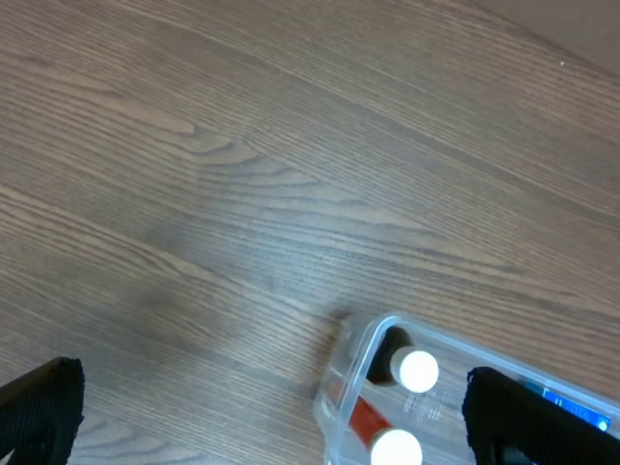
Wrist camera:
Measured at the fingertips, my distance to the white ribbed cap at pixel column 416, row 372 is 24.1 centimetres.
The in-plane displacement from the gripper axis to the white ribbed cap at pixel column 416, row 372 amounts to 10.4 centimetres to the right and 15.1 centimetres down.
